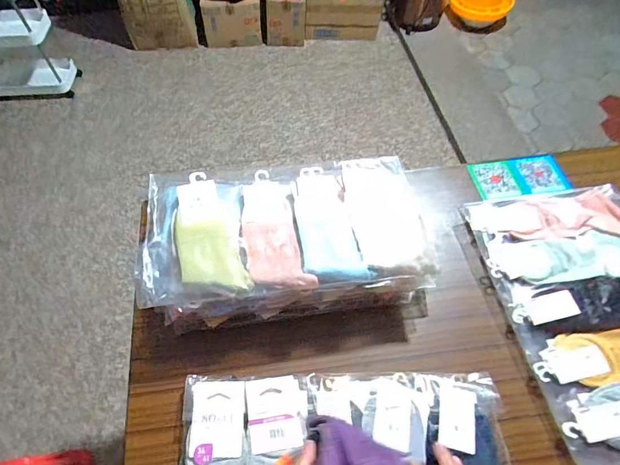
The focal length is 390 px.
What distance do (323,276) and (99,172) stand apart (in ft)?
5.039

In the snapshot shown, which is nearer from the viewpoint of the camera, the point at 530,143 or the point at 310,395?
the point at 310,395

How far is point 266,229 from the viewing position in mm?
578

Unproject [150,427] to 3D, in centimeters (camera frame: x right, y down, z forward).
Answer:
(-23.4, 28.6, 55.4)

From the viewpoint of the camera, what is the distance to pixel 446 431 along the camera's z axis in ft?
1.782

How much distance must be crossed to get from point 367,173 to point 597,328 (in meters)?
0.414

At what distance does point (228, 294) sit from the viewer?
554 mm

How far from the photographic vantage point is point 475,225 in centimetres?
71.0

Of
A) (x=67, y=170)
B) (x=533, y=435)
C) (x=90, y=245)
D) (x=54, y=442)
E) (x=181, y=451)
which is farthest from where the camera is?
(x=67, y=170)

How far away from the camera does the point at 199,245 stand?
56.2 cm

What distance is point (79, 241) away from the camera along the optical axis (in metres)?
1.531

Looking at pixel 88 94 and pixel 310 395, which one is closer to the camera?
pixel 310 395

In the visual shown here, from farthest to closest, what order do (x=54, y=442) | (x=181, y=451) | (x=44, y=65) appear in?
1. (x=44, y=65)
2. (x=54, y=442)
3. (x=181, y=451)

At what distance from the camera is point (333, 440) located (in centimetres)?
41.2

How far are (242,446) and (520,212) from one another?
23.36 inches

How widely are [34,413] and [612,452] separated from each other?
1473 millimetres

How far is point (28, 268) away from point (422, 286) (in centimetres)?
155.2

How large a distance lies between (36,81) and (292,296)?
2.145 m

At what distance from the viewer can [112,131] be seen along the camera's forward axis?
6.034 ft

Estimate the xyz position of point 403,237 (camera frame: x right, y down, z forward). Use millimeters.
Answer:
(138, 7, 591)

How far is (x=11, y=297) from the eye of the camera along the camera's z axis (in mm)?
1423

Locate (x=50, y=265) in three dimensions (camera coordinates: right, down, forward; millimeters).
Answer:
(-1032, 132, 1476)

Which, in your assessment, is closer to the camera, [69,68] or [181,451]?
[181,451]
